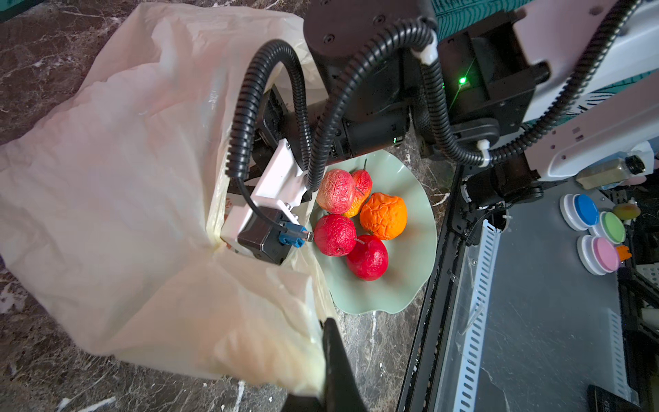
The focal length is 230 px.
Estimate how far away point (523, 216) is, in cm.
52.1
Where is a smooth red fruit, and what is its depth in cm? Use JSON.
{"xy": [369, 256], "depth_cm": 30.9}
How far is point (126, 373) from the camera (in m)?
0.244
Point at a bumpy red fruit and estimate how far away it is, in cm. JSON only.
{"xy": [337, 186], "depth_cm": 29.8}
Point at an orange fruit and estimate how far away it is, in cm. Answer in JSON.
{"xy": [383, 216], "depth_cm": 32.8}
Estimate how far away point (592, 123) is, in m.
0.258
